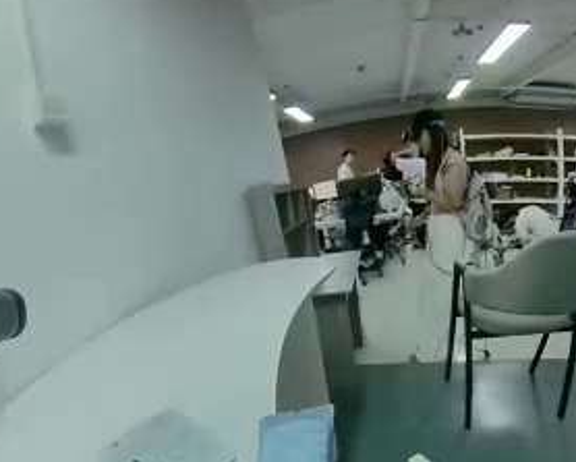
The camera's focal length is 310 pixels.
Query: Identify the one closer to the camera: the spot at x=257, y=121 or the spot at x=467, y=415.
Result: spot at x=467, y=415
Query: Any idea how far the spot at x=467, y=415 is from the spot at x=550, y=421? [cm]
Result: 37.8
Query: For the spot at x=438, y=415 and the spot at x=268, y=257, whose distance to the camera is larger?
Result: spot at x=268, y=257
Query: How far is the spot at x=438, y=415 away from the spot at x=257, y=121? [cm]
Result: 196.4
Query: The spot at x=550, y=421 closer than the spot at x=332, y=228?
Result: yep
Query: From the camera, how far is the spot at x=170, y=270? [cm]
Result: 105.9
